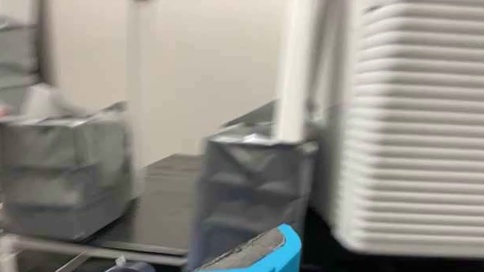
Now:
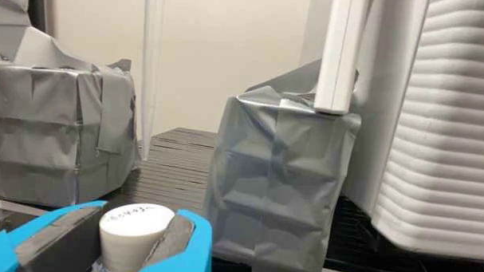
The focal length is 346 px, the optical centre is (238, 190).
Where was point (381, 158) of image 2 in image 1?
[337, 176]
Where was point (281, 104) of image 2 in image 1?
[249, 139]
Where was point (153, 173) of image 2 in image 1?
[150, 200]
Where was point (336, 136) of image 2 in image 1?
[296, 161]
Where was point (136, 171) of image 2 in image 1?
[136, 199]
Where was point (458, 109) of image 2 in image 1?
[389, 135]
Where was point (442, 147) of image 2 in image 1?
[377, 166]
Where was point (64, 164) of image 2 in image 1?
[68, 202]
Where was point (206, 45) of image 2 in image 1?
[192, 77]
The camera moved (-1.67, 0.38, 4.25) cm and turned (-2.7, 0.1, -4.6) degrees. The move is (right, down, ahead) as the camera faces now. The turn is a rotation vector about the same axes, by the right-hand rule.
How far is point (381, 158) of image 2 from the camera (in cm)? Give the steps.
Same point in image 1: (337, 176)
Lens distortion: small
Corrected for the turn = (337, 176) rotated by (2.7, -0.1, 4.6) degrees = (338, 168)
Parallax in x = 338 - 381 = -43 px
Pixels from centre = 338 - 238 = 100 px
Depth = (focal length * move right - pixels from centre * move ahead) / parallax = (346 * (-1.67) - 100 * 4.25) / (-43) = (-577.82 - 425) / (-43) = -1002.82 / (-43) = 23.3 cm
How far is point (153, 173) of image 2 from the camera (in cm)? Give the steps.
Same point in image 1: (150, 200)
Lens distortion: small
Corrected for the turn = (150, 200) rotated by (2.7, -0.1, 4.6) degrees = (149, 177)
Parallax in x = 149 - 153 = -4 px, too small to triangulate
Depth by eye: about 44.2 cm
